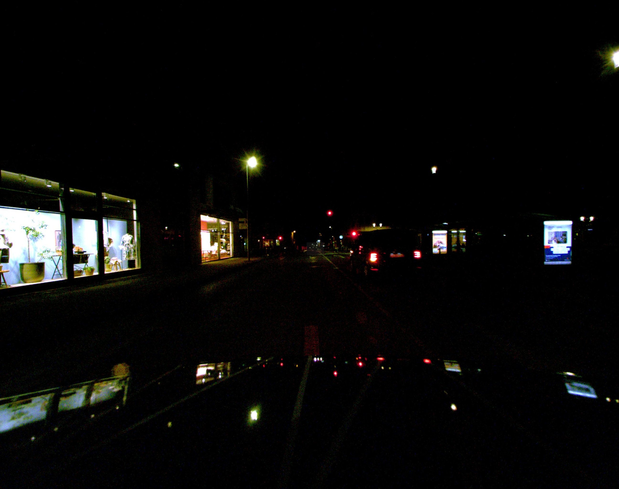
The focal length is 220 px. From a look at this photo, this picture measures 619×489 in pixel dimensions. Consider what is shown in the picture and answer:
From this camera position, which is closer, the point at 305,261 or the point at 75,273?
the point at 75,273

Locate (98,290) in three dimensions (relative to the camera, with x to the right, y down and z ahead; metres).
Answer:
(-7.23, 1.48, 7.42)

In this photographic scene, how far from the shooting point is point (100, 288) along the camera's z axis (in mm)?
7775

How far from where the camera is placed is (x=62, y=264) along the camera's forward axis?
727 centimetres

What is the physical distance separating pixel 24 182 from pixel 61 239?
185 cm

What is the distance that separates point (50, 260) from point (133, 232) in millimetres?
4241

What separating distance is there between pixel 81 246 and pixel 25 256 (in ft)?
5.31

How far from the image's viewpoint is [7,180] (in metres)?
6.63

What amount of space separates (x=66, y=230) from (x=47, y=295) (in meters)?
2.16

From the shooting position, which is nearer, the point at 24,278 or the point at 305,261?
the point at 24,278

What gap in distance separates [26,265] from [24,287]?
35.0 inches

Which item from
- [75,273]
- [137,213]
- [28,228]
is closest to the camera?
[28,228]

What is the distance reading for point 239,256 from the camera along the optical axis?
23000 mm

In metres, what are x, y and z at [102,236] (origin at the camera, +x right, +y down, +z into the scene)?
(-8.35, -0.42, 8.70)

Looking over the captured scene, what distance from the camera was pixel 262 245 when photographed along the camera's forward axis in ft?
175

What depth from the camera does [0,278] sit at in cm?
580

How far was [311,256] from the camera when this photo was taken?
25.6 m

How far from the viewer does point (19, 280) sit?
6.75m

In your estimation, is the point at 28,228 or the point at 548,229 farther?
the point at 548,229

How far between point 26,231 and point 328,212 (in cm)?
2987

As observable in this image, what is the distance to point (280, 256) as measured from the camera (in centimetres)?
2766

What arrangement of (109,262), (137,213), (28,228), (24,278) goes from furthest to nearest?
(137,213) → (109,262) → (28,228) → (24,278)

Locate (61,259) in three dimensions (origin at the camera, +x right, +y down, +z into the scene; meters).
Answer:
(-8.23, 0.40, 7.19)
